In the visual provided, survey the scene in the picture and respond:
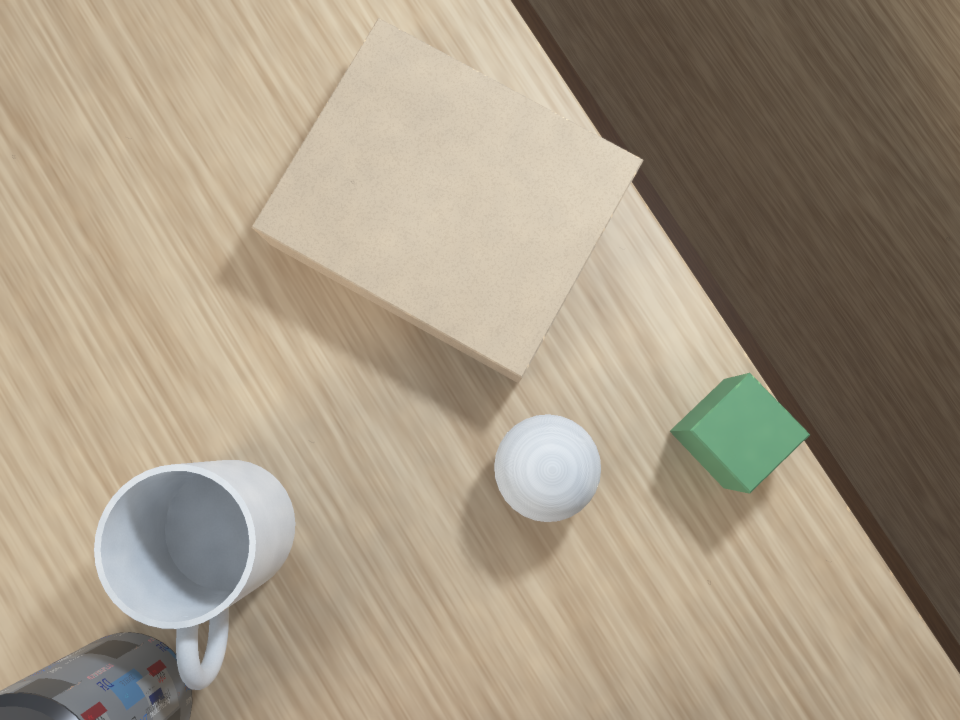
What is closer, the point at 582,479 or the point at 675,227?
the point at 582,479

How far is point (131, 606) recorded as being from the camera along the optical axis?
0.36m

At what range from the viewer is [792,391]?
1.14 meters

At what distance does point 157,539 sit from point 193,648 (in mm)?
79

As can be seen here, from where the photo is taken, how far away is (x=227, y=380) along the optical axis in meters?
0.44

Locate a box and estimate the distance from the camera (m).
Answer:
(447, 199), 0.413 m

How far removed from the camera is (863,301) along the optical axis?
0.83 metres

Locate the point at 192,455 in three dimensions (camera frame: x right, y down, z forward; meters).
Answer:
(-0.164, 0.055, 0.438)

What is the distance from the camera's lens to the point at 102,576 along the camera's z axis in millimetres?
355

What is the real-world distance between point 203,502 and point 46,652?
4.70 inches

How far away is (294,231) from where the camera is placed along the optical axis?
0.41m

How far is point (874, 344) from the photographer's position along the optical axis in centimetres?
86.2

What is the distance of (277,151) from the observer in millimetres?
456

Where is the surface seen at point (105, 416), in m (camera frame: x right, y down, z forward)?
(-0.215, 0.032, 0.440)

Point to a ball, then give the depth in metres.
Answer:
[547, 468], 0.381 metres

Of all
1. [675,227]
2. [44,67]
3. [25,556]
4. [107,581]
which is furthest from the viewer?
[675,227]

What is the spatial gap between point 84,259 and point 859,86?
61.7 centimetres

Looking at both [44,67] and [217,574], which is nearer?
[217,574]

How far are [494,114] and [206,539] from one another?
0.934 ft
